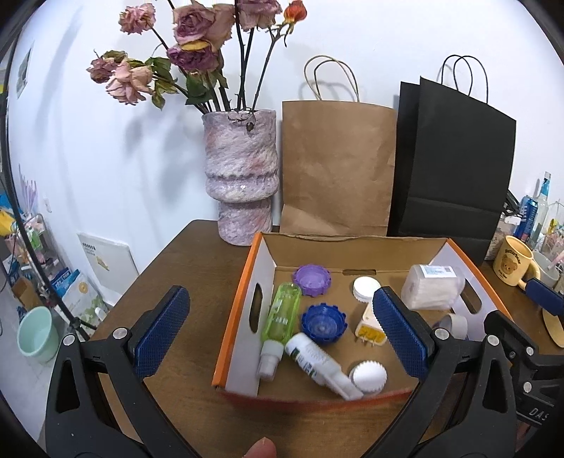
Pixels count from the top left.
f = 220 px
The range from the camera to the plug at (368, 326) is 8 inches.
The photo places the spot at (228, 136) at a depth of 11 inches.
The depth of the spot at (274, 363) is 7 inches.
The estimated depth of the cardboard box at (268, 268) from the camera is 12 inches.
